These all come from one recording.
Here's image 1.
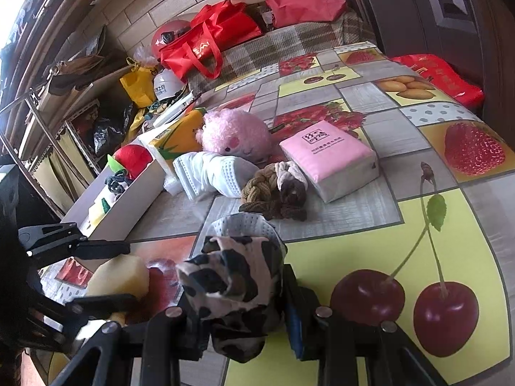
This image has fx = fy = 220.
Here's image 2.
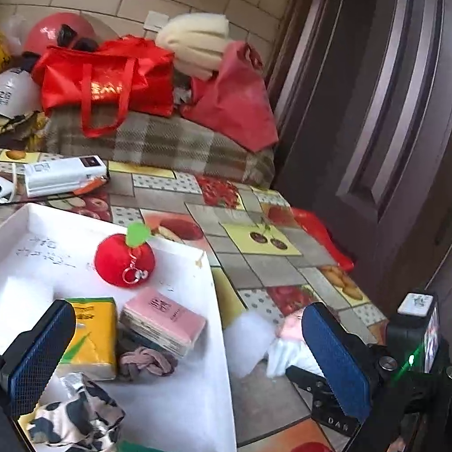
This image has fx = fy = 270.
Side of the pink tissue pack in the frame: left.
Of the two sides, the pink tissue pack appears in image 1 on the right.
